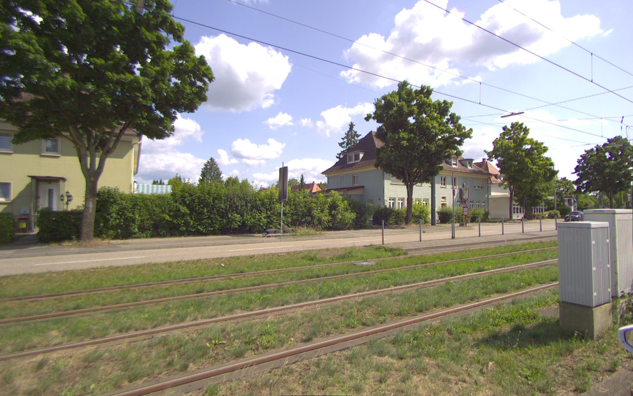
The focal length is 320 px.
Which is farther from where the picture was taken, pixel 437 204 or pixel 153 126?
pixel 437 204

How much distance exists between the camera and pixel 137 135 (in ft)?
75.1

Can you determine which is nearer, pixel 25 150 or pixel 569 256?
pixel 569 256

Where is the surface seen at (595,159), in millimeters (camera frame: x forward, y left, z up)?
(56774, -48365, 6848)

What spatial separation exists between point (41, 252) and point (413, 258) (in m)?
12.0

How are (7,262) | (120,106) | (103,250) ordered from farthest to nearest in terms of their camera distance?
(120,106) > (103,250) > (7,262)

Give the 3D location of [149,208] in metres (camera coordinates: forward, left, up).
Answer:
(17.97, 9.40, -0.41)

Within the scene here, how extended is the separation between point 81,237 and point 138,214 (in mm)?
3987

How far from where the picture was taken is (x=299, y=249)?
34.5 feet

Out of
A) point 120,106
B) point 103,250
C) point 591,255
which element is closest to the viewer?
point 591,255

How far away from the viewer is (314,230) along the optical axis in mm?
19808

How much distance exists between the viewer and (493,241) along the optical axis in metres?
13.5

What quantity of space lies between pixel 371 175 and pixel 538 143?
74.8ft

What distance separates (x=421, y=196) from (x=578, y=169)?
40.0m

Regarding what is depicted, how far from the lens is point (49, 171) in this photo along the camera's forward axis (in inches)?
786

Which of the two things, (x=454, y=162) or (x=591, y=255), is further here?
(x=454, y=162)

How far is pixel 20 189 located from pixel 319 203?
1833 cm

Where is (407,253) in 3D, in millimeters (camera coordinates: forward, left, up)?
(10142, -2779, -1602)

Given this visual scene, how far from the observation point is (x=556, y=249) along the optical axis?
371 cm

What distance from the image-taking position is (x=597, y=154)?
59348 millimetres

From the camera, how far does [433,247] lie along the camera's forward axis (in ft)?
38.2

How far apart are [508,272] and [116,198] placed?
17933 millimetres

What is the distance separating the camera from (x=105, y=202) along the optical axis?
661 inches
